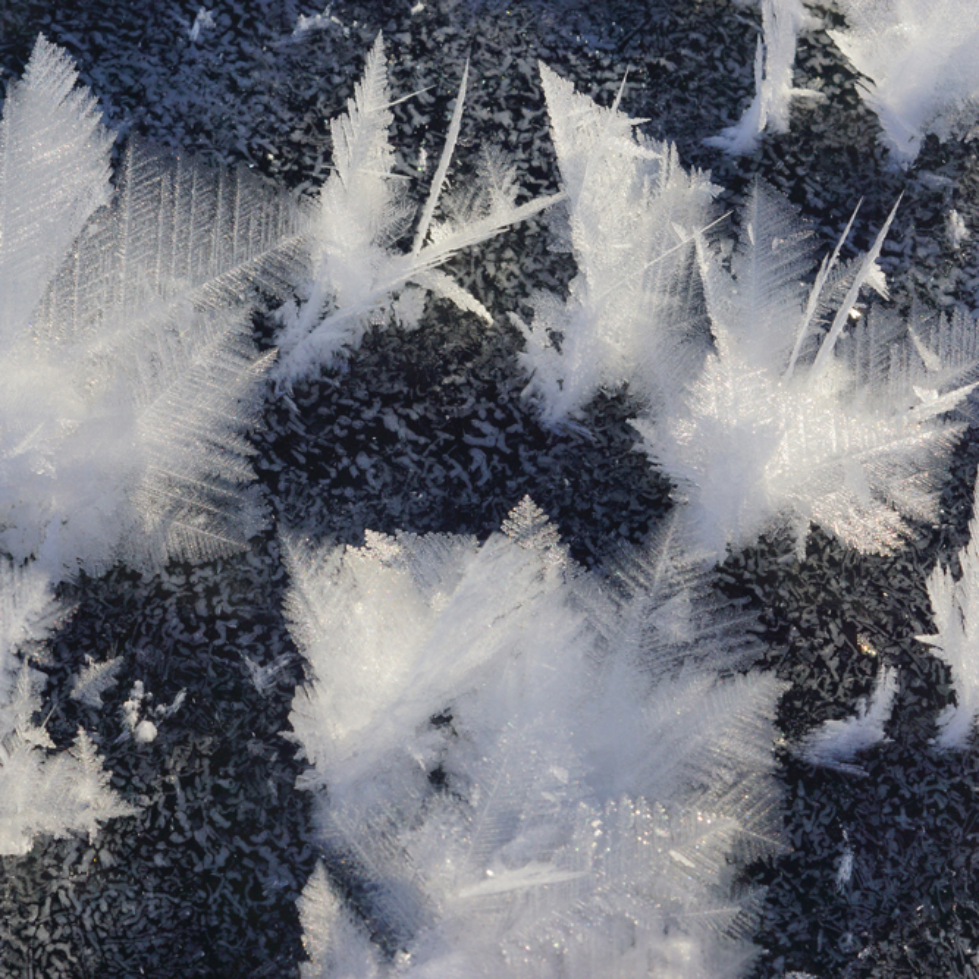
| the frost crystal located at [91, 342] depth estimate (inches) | 5 |
